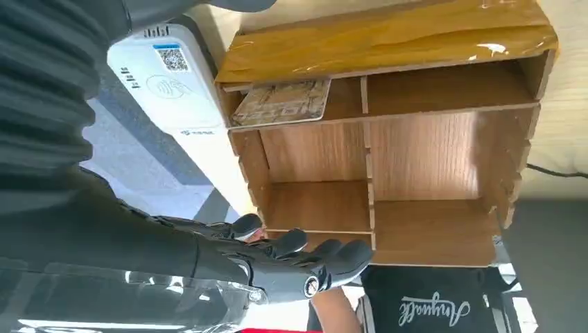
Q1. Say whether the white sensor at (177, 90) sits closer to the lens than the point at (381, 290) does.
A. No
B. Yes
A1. B

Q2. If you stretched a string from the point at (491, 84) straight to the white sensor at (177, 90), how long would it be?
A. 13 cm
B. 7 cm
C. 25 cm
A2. C

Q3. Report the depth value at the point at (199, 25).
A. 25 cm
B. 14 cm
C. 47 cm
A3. A

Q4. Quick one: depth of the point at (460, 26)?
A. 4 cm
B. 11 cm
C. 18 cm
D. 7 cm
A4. C

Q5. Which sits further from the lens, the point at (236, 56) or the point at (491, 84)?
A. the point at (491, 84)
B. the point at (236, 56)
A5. B

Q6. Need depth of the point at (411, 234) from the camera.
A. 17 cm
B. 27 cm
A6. B

